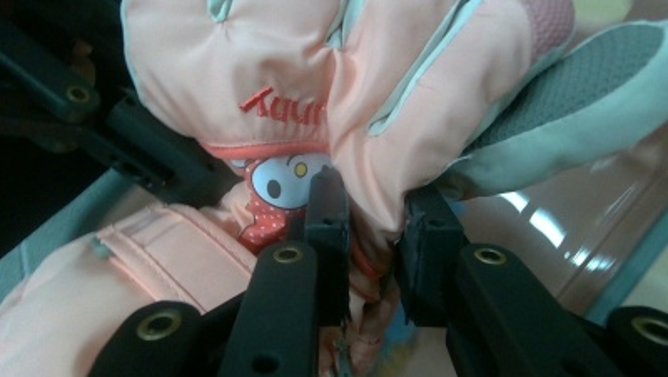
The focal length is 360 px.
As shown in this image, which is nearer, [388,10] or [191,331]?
[191,331]

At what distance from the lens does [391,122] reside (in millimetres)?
83

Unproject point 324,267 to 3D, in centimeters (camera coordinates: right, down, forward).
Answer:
(-0.2, 1.6, 7.4)

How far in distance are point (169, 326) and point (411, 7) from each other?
2.98 inches

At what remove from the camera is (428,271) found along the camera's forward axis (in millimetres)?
77

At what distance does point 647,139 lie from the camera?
188mm

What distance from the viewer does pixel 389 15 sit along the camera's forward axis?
7.7cm

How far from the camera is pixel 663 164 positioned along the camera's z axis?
7.09 inches

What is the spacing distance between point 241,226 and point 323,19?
0.183ft

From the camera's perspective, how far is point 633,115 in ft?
0.236

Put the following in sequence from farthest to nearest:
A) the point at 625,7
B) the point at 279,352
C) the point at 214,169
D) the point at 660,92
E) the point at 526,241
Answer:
the point at 625,7
the point at 526,241
the point at 214,169
the point at 660,92
the point at 279,352

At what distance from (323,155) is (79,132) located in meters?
0.066

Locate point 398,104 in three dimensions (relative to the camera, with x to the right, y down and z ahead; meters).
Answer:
(0.015, -0.019, 0.082)

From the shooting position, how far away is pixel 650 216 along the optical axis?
17.3cm

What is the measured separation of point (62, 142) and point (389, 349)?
162mm

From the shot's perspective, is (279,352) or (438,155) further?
(438,155)

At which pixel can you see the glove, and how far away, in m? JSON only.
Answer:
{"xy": [371, 209], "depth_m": 0.089}

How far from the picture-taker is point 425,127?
78mm
